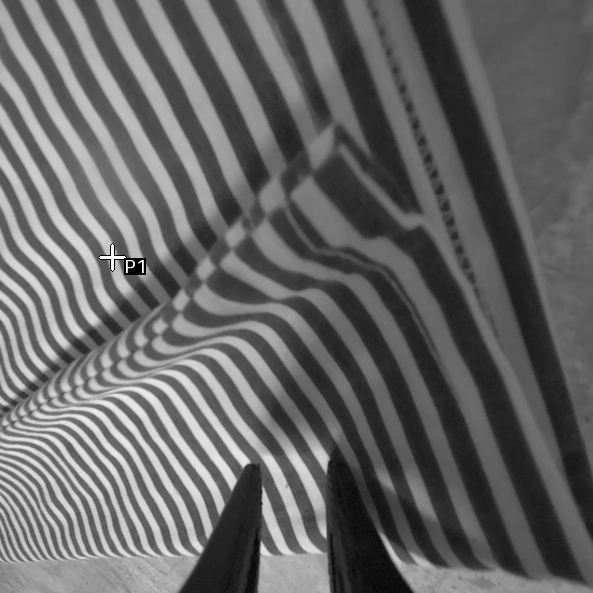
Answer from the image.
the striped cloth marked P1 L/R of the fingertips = left
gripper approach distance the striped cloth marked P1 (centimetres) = 3
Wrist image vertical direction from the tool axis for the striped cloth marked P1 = up
